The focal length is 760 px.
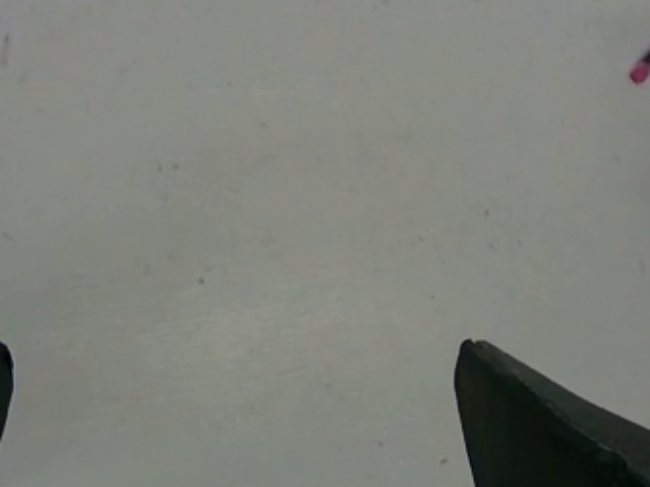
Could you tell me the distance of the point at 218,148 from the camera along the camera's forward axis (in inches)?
14.79

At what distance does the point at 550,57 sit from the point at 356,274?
0.19 meters

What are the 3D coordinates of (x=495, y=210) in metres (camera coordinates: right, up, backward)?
(0.093, 0.018, -0.418)

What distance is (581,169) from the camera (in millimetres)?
446

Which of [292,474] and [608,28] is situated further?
[608,28]

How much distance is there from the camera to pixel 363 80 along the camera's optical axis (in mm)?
414

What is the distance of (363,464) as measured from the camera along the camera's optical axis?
1.165 ft

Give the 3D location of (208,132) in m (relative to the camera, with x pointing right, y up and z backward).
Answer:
(-0.059, 0.055, -0.376)

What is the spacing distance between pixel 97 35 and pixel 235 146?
0.09m

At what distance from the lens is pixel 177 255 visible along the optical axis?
354 mm

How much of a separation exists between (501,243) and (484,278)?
0.078ft

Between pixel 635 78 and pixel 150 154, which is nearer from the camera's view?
pixel 150 154

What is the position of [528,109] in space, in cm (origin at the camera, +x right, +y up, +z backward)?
(11.8, 7.8, -44.6)

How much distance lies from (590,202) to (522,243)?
5.5 centimetres

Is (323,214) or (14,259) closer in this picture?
(14,259)

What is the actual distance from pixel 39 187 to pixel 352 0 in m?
0.20

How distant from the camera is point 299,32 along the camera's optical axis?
0.41 meters

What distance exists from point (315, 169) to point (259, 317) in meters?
0.08

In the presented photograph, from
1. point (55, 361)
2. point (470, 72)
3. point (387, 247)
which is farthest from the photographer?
point (470, 72)

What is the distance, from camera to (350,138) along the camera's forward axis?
402mm

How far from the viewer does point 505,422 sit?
12.1 cm

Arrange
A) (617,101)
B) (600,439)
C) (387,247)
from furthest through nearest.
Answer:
(617,101) → (387,247) → (600,439)

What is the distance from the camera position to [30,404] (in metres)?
0.32
